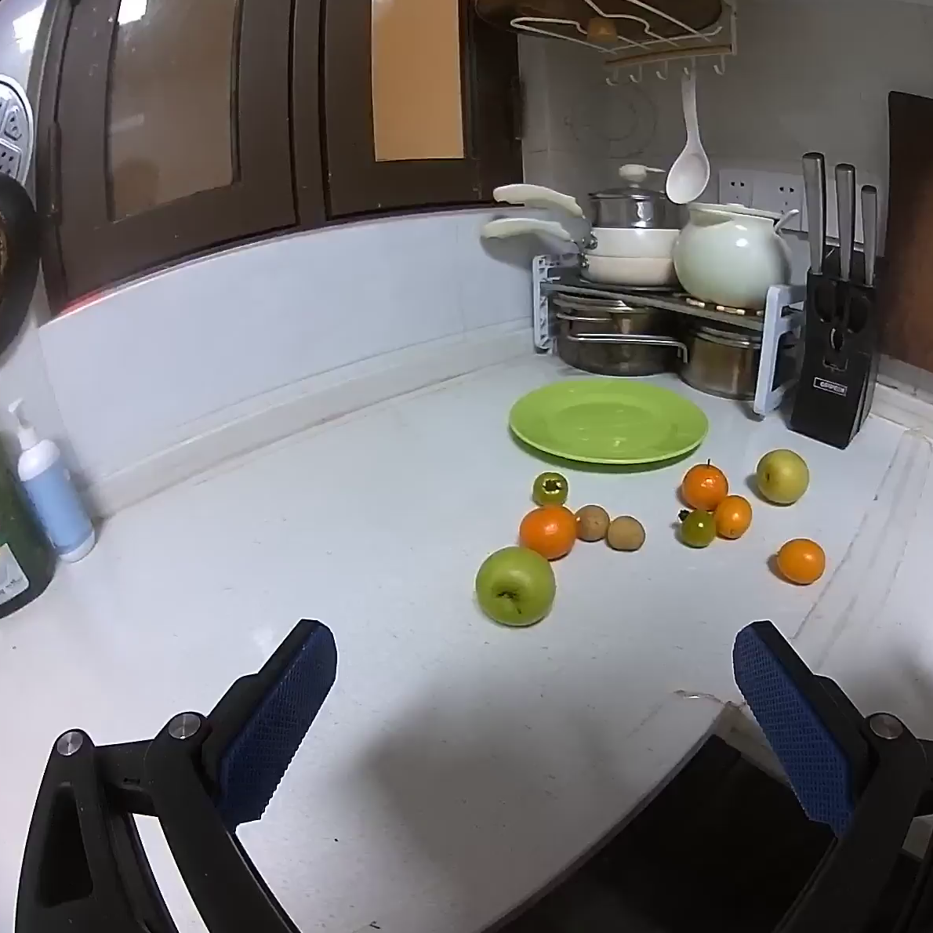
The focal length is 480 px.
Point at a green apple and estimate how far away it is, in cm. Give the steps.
Pixel: (515, 586)
Edges: (515, 546), (515, 627)
Span in pixels = 627 - 546 = 81 px
Real span ≈ 5.0 cm
Distance from the camera = focal length * real span / span in pixels = 480 * 5.0 / 81 = 29.6 cm
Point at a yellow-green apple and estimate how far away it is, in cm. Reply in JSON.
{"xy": [782, 477], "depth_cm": 37.8}
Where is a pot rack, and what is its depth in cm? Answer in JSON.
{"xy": [771, 339], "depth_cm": 48.2}
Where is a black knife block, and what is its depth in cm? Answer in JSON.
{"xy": [839, 363], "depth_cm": 45.9}
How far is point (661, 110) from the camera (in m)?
0.568
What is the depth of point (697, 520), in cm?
35.0
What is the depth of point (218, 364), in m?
0.478
